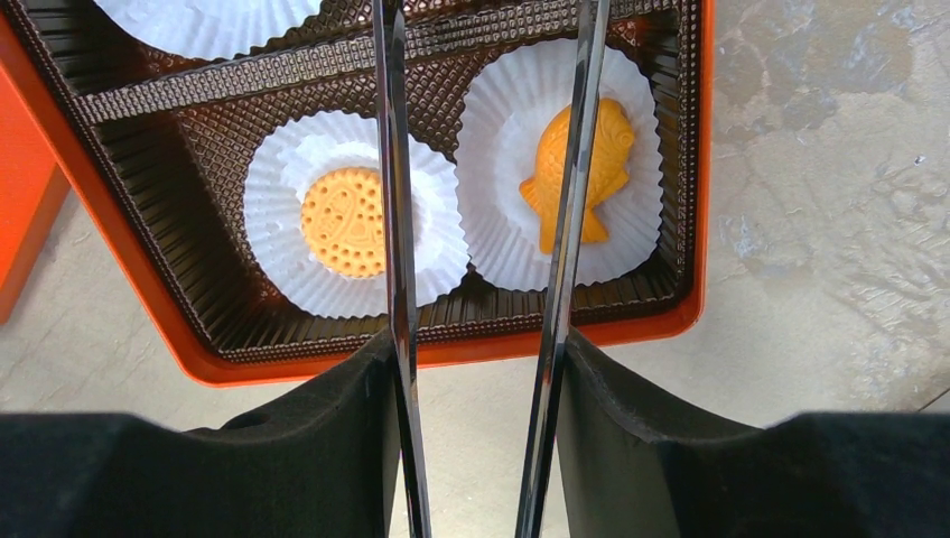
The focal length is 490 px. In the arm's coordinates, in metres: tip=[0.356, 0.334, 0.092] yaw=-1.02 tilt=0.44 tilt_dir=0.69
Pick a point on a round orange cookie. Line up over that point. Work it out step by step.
Round orange cookie: at (347, 222)
Spot straight below the gripper: (488, 255)
Gap right in the image ~ -0.059 m
Gap up in the image ~ 0.011 m
Image right, in the arm's axes = (cos(yaw), sin(yaw)) = (cos(-1.02), sin(-1.02)) = (0.523, -0.852)
Image up, in the arm's axes = (-sin(yaw), cos(yaw)) = (0.852, 0.523)
Move = gap right * image right + gap up * image up = -0.059 * (0.523, -0.852) + 0.011 * (0.852, 0.523) = (-0.021, 0.056) m
Goal = tip + move = (0.356, 0.334) + (-0.021, 0.056) = (0.335, 0.390) m
Length of the move = sqrt((-0.021)**2 + 0.056**2) = 0.060 m
Lined up to begin with (within 0.02 m)? 0.060 >= 0.02, so no
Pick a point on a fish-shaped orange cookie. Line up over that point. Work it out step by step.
Fish-shaped orange cookie: at (606, 164)
Spot straight below the gripper: (488, 255)
Gap right in the image ~ 0.043 m
Gap up in the image ~ 0.038 m
Image right, in the arm's axes = (cos(yaw), sin(yaw)) = (cos(-1.02), sin(-1.02)) = (0.523, -0.852)
Image up, in the arm's axes = (-sin(yaw), cos(yaw)) = (0.852, 0.523)
Move = gap right * image right + gap up * image up = 0.043 * (0.523, -0.852) + 0.038 * (0.852, 0.523) = (0.055, -0.017) m
Goal = tip + move = (0.356, 0.334) + (0.055, -0.017) = (0.411, 0.317) m
Length of the move = sqrt(0.055**2 + (-0.017)**2) = 0.058 m
Lined up to begin with (within 0.02 m)? 0.058 >= 0.02, so no
